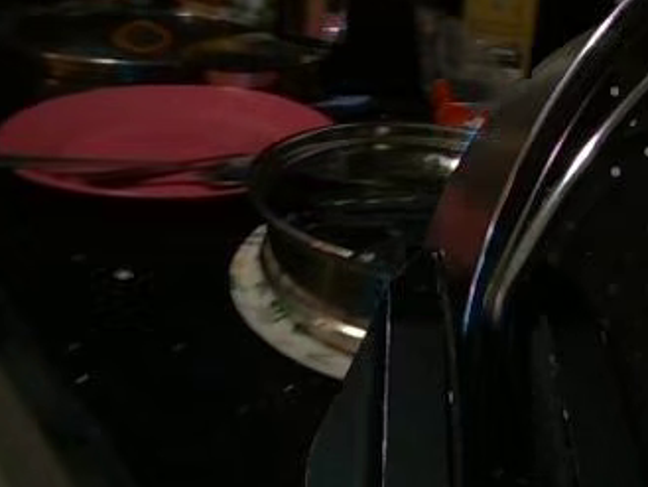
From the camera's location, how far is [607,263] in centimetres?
13.9

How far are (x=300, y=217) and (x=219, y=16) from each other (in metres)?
0.58

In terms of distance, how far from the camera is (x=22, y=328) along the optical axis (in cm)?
34.5

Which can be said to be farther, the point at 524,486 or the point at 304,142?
the point at 304,142

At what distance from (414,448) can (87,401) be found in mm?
250

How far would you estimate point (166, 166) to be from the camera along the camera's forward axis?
467 mm

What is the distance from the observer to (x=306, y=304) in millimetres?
328

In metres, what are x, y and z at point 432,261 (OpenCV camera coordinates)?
(0.013, 0.002, 0.095)

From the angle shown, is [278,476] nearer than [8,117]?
Yes

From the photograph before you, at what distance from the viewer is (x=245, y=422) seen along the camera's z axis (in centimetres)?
29.5

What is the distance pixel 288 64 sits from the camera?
0.64m

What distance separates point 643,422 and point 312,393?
24.2 cm

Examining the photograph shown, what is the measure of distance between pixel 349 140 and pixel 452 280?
0.31m

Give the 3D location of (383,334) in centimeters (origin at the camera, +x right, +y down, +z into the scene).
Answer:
(0.6, 0.9, 8.5)

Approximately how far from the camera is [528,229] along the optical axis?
89 mm

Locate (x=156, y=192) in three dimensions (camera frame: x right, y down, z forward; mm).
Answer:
(-88, -29, 437)

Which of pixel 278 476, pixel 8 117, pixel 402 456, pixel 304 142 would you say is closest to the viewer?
pixel 402 456

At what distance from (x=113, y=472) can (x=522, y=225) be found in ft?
0.72

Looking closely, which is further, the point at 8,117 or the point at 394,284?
the point at 8,117

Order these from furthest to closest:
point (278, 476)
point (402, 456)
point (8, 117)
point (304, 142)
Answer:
point (8, 117), point (304, 142), point (278, 476), point (402, 456)

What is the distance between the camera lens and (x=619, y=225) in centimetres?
13.9

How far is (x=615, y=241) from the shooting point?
13.9 cm

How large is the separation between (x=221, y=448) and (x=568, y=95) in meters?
0.22
